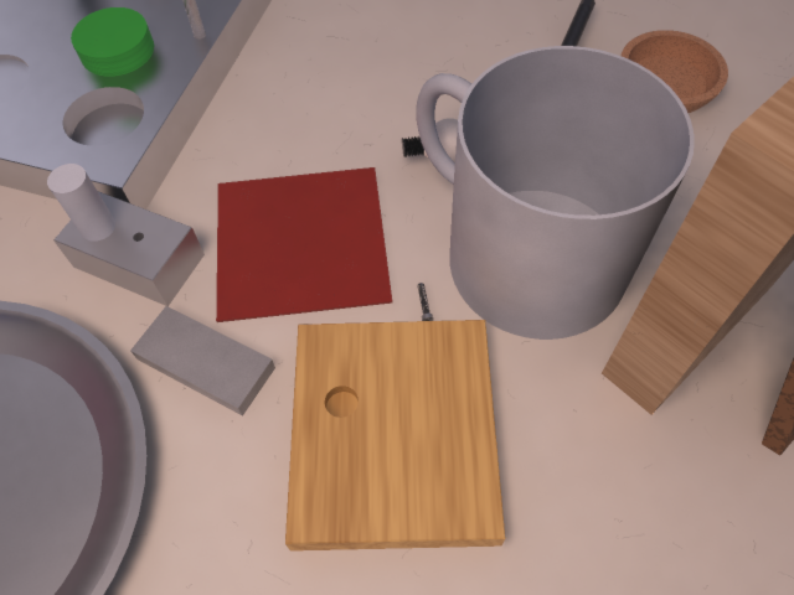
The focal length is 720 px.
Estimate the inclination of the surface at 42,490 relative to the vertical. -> 90°.
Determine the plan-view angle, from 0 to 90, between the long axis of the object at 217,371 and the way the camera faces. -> 60°.
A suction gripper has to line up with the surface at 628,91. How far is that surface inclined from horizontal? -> 90°.
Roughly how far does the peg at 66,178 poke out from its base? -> 40 mm.
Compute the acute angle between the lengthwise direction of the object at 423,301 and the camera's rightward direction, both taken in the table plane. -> 81°.
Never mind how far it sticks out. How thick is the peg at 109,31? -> 46 mm.
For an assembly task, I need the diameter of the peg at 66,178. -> 19 mm.
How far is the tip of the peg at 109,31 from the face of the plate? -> 14 mm.
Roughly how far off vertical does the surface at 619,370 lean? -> 0°.
